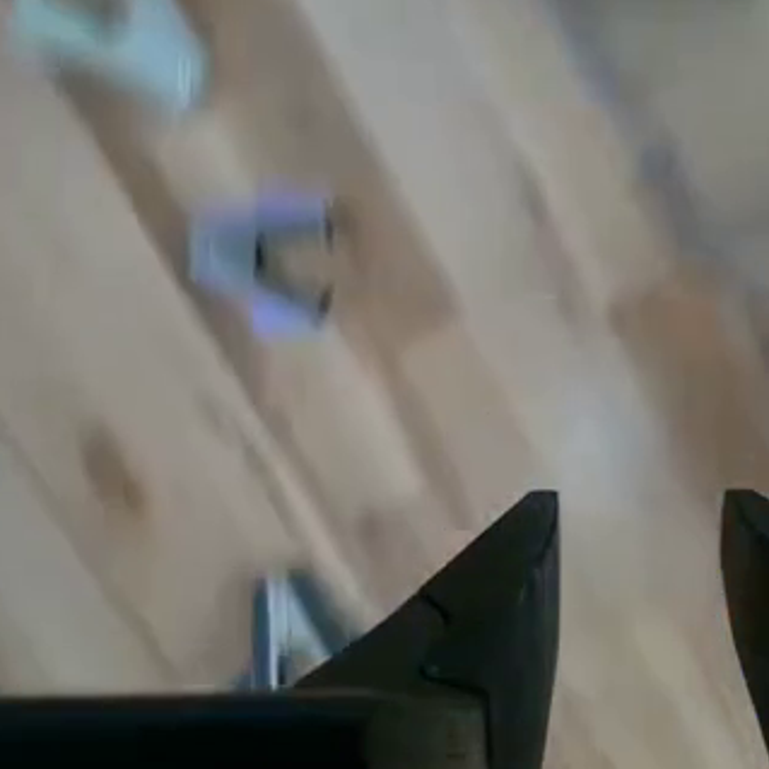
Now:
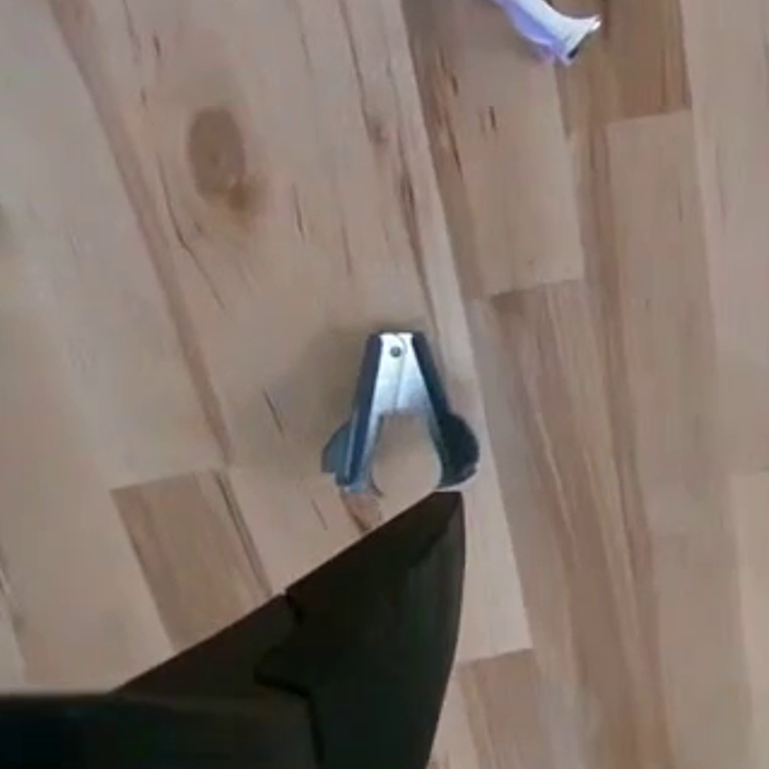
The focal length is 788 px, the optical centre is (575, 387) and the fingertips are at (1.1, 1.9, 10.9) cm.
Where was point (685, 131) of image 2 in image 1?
[467, 337]
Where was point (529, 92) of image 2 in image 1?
[322, 350]
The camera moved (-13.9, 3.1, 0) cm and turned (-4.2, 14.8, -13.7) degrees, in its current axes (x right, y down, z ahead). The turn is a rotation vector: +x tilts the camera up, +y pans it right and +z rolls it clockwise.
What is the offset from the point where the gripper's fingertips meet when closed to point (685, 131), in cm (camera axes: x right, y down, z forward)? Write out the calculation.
Match in image 1: (467, 337)
Lens distortion: small
Without the rotation = (467, 337) rotated by (4.2, -14.8, 13.7) degrees = (271, 221)
Shift in x = 271 − 685 = -414 px
Pixels from centre = 271 − 575 = -304 px
Depth = (focal length × move right − pixels from centre × move ahead) / shift = (788 × (-13.9) − (-304) × 0) / (-414) = (-10953.2 − 0) / (-414) = -10953.2 / (-414) = 26.5 cm
Right of the camera = (x − centre x) × depth / focal length = (685 − 575) × 26.5 / 788 = 3.7 cm
Down from the camera = (y − centre y) × depth / focal length = (131 − 387) × 26.5 / 788 = -8.6 cm
From the fingertips = (right, down, depth) − fingertips = (3.7, -8.6, 26.5) − (1.1, 1.9, 10.9) = (2.6, -10.5, 15.6) cm
If I closed now, would that point be between the fingertips? no
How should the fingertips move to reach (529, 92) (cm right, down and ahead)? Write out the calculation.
Match in image 1: (322, 350)
Lens distortion: small
Without the rotation = (322, 350) rotated by (4.2, -14.8, 13.7) degrees = (96, 190)
Shift in x = 96 − 529 = -433 px
Pixels from centre = 96 − 575 = -479 px
Depth = (focal length × move right − pixels from centre × move ahead) / shift = (788 × (-13.9) − (-479) × 0) / (-433) = (-10953.2 − 0) / (-433) = -10953.2 / (-433) = 25.3 cm
Right of the camera = (x − centre x) × depth / focal length = (529 − 575) × 25.3 / 788 = -1.5 cm
Down from the camera = (y − centre y) × depth / focal length = (92 − 387) × 25.3 / 788 = -9.5 cm
From the fingertips = (right, down, depth) − fingertips = (-1.5, -9.5, 25.3) − (1.1, 1.9, 10.9) = (-2.6, -11.4, 14.4) cm
If I closed now, would that point be between the fingertips? no
